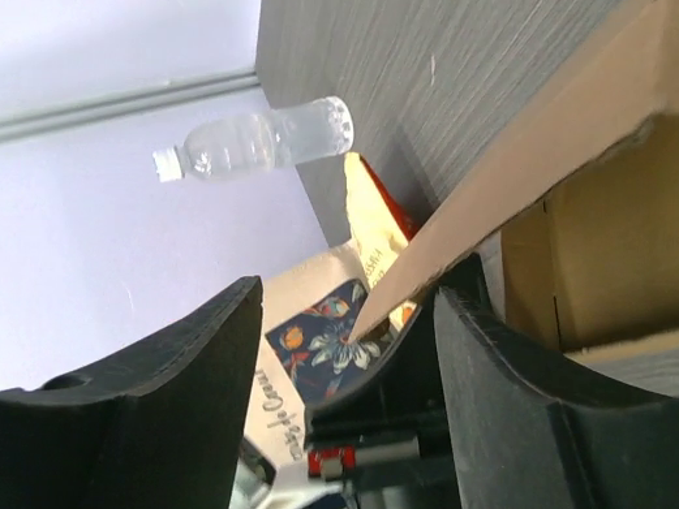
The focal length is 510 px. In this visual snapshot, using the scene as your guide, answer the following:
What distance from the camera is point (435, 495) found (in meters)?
0.224

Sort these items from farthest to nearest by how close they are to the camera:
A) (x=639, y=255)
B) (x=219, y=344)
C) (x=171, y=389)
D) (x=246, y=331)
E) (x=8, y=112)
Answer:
(x=8, y=112) > (x=639, y=255) > (x=246, y=331) > (x=219, y=344) > (x=171, y=389)

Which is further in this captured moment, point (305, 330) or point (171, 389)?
point (305, 330)

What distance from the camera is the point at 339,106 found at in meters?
0.554

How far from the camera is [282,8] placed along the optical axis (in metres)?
0.641

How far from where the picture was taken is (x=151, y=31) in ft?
2.415

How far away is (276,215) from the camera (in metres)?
0.850

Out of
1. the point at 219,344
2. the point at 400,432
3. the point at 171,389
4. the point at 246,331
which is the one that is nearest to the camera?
the point at 171,389

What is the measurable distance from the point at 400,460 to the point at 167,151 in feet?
1.279

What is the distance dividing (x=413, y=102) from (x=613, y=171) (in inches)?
8.01

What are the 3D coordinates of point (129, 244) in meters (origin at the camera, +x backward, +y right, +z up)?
(-0.787, -0.319, 0.016)

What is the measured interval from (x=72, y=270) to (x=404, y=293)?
0.685m

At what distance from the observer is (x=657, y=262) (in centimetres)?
24.8

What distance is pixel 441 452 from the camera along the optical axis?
0.229m

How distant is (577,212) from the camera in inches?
11.28

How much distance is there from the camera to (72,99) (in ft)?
2.656

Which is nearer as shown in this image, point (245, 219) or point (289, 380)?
point (289, 380)

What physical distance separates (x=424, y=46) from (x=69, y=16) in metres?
0.522

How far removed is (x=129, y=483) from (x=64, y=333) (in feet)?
2.500

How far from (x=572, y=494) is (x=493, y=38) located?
312 millimetres

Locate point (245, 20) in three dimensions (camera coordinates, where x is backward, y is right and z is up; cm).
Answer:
(-77.9, -14.5, 36.3)

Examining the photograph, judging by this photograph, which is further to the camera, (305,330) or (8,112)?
(8,112)

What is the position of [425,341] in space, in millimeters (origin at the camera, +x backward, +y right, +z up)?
(-251, 42, -43)
